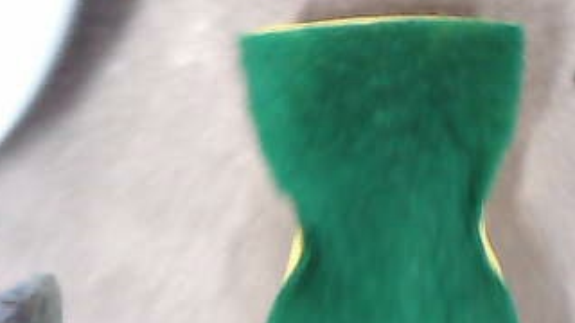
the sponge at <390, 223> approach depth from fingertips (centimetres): 6.1
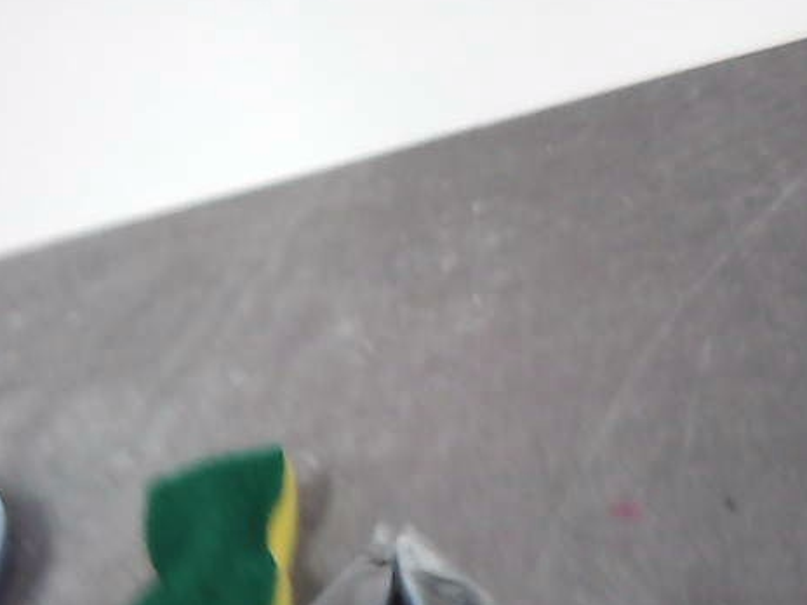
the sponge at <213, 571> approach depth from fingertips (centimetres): 14.6
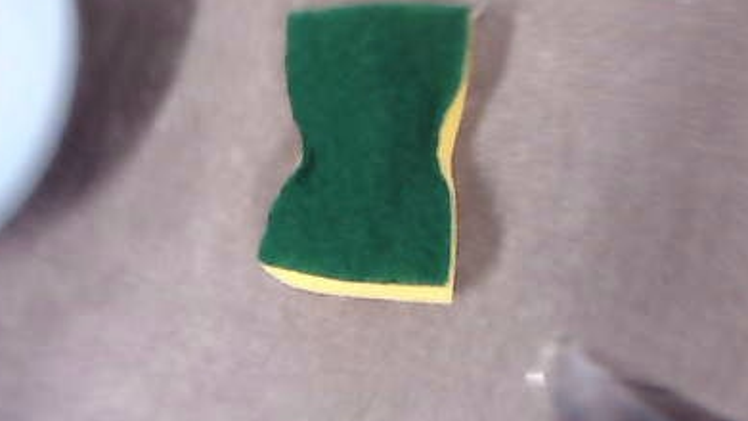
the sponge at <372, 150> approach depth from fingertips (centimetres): 16.8
